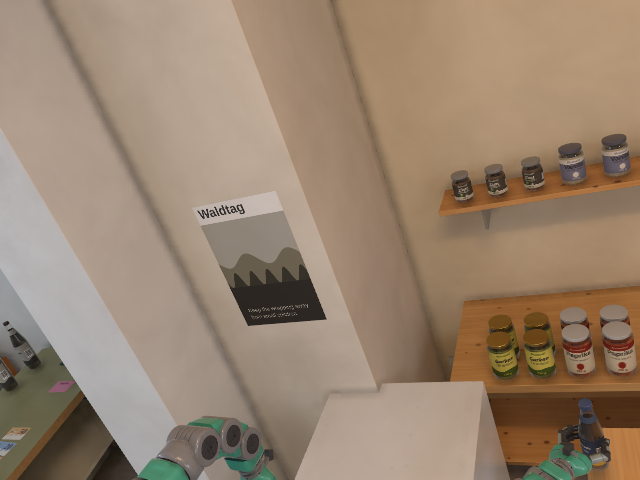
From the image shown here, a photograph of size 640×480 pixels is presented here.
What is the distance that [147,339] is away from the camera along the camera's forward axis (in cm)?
173.6

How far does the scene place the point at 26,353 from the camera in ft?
9.80

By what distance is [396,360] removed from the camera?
2133 mm

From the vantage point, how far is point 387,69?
81.92 inches

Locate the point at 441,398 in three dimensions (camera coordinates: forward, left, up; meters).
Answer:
(1.802, -0.399, -0.521)

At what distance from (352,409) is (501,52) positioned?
1.35 m

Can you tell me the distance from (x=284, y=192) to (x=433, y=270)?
1073 millimetres

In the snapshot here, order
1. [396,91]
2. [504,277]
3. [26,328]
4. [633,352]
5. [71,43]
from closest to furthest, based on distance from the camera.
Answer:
[71,43] < [633,352] < [396,91] < [504,277] < [26,328]

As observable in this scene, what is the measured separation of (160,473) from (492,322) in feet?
4.54

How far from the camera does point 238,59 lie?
4.803ft

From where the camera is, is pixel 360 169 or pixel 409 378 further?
pixel 409 378

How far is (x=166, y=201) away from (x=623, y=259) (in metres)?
1.75

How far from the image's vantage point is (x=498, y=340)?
1.94 metres

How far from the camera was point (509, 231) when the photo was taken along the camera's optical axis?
2253 millimetres

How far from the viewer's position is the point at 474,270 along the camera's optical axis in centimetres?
239.7

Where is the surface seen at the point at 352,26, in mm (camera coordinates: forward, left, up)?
(2042, -121, 795)

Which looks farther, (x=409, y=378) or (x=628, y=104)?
(x=409, y=378)

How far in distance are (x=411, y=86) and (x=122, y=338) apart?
136.1cm

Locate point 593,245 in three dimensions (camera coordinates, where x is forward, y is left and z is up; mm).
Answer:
(2170, -1082, -22)

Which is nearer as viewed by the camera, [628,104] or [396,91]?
[628,104]

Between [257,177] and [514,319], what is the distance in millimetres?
1280

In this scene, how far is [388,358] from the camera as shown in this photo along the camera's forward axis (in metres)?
2.06

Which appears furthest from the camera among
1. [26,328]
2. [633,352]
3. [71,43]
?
[26,328]
